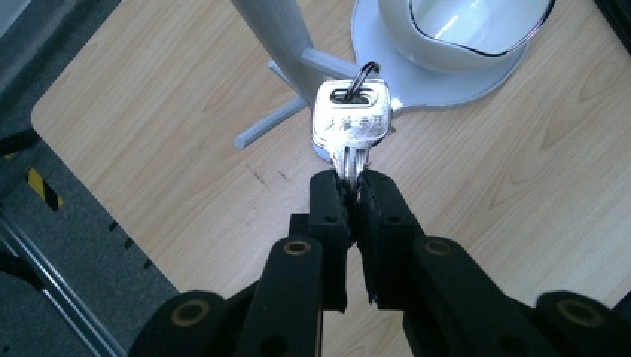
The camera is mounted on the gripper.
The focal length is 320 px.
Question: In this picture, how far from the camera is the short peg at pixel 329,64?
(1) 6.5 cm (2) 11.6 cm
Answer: 2

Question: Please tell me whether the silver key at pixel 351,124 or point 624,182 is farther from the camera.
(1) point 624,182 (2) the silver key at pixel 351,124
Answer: 1

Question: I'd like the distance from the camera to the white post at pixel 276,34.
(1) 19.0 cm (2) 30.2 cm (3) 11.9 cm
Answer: 3

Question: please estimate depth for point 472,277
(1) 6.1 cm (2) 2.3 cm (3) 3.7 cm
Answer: 1

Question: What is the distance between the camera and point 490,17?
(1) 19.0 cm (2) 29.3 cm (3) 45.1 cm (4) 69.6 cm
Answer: 2

